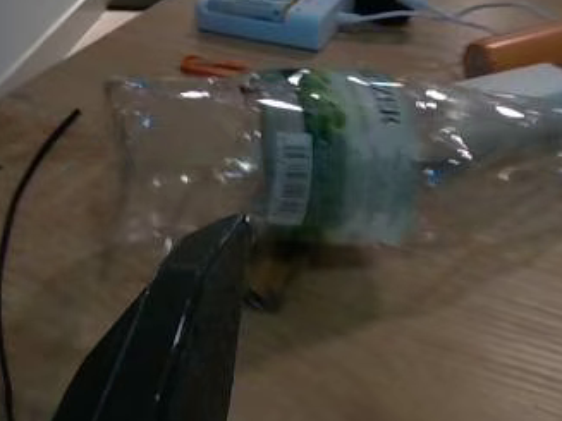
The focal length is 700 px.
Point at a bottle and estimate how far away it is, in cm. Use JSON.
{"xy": [356, 158], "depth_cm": 21.8}
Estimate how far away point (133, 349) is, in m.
0.073
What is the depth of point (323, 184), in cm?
21.7
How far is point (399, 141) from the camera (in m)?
0.227
